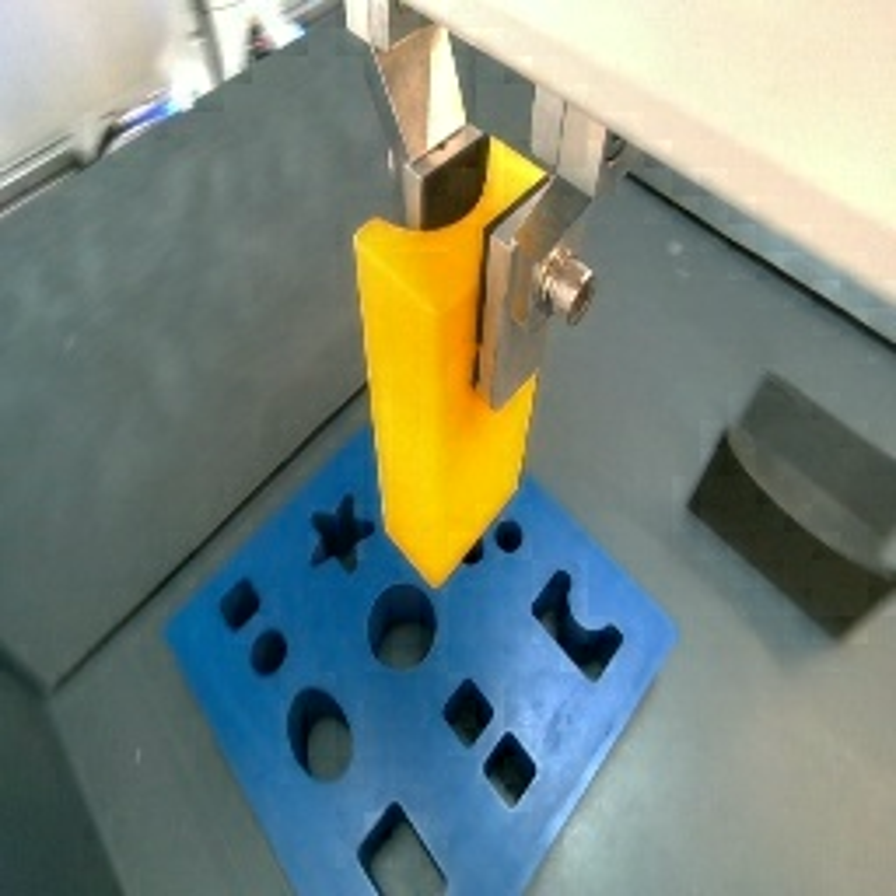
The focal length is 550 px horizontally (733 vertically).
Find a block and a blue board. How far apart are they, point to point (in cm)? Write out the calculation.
Block: pixel (449, 463), depth: about 16.2 cm
Blue board: pixel (544, 649), depth: about 33.1 cm
Gap in the image plane: about 10.6 cm
Depth gap = 33.1 - 16.2 = 16.9 cm
Straight-line distance = sqrt(gap in the image plane^2 + depth gap^2) = sqrt(10.6^2 + 16.9^2) = 19.9 cm
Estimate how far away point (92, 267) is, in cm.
35.5
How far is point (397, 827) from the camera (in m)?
0.332
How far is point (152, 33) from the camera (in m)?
0.756
